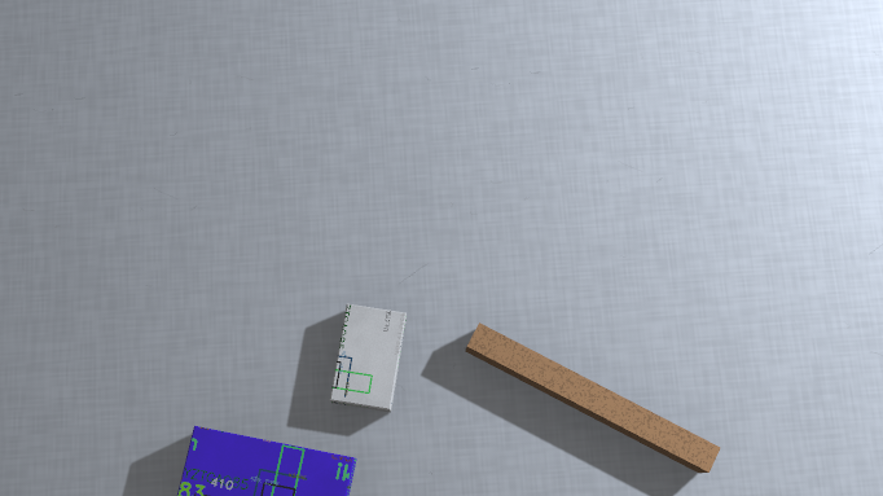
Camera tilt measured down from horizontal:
74 degrees
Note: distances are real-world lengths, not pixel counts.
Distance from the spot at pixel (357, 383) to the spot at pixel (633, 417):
6 inches
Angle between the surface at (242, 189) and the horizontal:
0 degrees
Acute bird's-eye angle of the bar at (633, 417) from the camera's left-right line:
28 degrees
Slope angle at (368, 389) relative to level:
0 degrees
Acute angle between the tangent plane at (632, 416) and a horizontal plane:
0 degrees
